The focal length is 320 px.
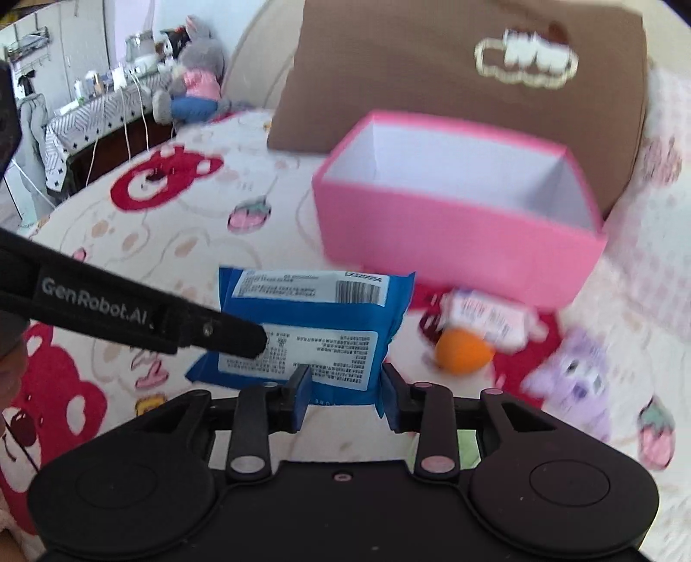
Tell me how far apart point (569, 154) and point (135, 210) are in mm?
655

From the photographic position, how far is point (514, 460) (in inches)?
2.10

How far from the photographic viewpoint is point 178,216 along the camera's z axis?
43.2 cm

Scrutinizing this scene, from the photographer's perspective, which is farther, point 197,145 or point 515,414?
point 197,145

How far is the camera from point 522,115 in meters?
0.331

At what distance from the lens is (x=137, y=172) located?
52.4 cm

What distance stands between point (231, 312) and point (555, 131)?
442 millimetres

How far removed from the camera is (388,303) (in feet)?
0.447

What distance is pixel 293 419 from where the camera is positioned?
0.089 meters

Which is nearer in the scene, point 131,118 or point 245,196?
point 245,196

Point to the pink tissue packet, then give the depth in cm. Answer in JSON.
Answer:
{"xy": [488, 320], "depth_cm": 27.7}

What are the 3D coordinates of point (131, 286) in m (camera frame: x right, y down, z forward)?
(-0.064, -0.003, 0.082)

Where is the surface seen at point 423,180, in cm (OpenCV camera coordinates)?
(12.2, -17.4, 44.5)

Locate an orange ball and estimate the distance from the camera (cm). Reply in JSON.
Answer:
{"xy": [464, 350], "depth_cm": 25.0}

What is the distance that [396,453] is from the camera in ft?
0.724

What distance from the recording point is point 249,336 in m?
0.134

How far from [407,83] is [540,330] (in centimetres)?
38.2

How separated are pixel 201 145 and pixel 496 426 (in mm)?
711

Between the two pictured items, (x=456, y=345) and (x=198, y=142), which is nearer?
(x=456, y=345)
